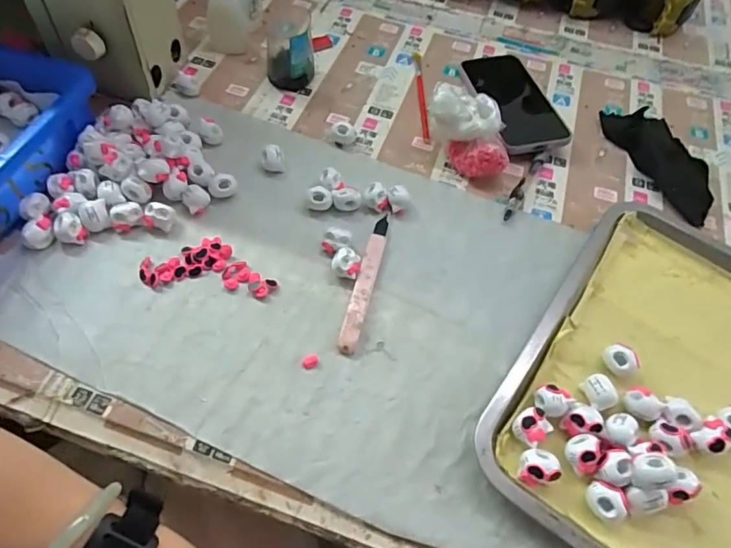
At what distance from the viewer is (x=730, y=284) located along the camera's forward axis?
450 mm

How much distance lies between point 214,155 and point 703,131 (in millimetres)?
546

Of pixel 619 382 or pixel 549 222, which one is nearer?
pixel 619 382

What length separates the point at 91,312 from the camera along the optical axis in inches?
15.40

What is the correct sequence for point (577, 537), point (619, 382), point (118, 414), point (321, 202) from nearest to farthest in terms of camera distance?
point (577, 537)
point (118, 414)
point (619, 382)
point (321, 202)

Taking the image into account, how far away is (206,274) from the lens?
0.417 metres

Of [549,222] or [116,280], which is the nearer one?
[116,280]

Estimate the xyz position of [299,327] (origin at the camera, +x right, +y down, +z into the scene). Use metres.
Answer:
(-0.053, 0.043, 0.399)

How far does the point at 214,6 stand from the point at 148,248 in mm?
334

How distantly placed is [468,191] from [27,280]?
39.9 centimetres

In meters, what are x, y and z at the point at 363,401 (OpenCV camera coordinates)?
(-0.002, 0.095, 0.370)

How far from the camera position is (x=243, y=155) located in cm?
49.7

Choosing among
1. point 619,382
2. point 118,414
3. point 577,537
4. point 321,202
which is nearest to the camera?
point 577,537

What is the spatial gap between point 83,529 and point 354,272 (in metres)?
0.249

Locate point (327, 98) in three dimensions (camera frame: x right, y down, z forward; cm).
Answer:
(-4.3, -19.9, 56.6)

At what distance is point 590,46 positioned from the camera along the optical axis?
2.153ft

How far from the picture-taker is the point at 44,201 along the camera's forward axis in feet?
1.419

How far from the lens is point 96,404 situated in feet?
1.154

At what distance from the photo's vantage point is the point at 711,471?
357mm

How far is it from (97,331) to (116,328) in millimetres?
13

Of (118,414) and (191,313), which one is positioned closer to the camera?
(118,414)

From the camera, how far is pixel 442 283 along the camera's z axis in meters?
0.435

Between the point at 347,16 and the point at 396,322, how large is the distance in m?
0.461
